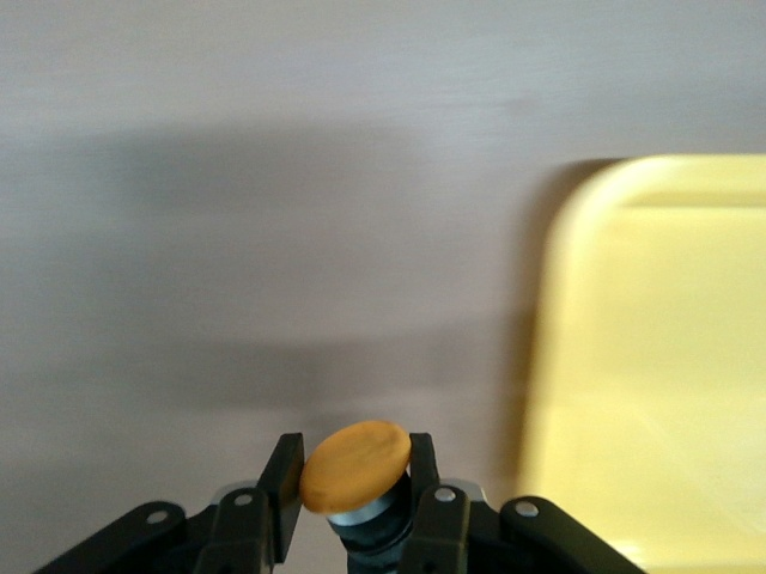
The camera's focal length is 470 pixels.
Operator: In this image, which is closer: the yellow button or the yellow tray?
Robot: The yellow button.
